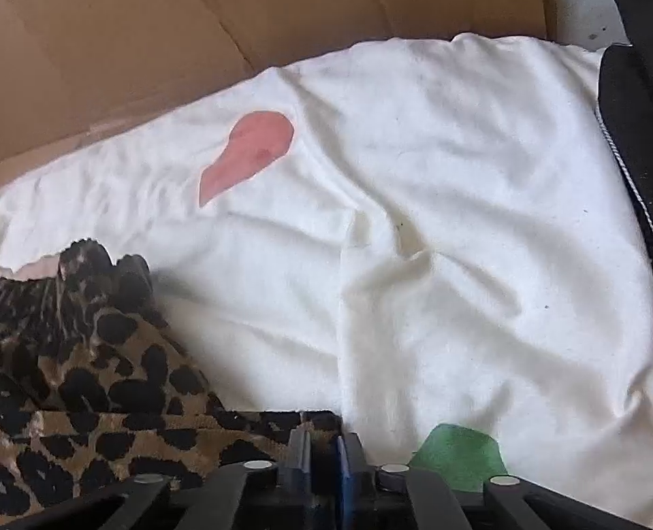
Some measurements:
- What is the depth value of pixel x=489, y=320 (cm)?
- 18.6 centimetres
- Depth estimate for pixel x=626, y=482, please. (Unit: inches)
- 5.0 inches
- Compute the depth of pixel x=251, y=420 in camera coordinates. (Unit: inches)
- 6.5 inches
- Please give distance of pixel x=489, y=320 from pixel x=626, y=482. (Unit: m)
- 0.081 metres
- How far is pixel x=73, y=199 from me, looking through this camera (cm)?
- 36.1 centimetres
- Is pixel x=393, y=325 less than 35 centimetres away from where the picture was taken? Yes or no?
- Yes
